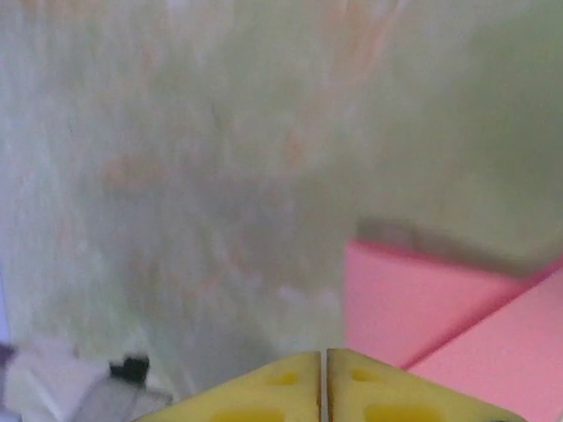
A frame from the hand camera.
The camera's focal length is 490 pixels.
Which of the spot at [55, 188] or the spot at [33, 420] is the shorter distance from the camera? spot at [33, 420]
Work out how far the spot at [550, 231] is from the camera's viewpoint. Use inches. Leave out the unit. 4.6
closer to camera: the spot at [443, 303] or the spot at [37, 72]? spot at [443, 303]
So is the spot at [227, 110] further from the camera than 10 inches, would you say? True or false? false
How far off is the spot at [516, 378] from whoever took this picture (inches)? Leave out the unit. 5.0
Let me check the distance from the spot at [443, 303] to the spot at [227, 110]. Use inches. Leave out the unit. 4.8
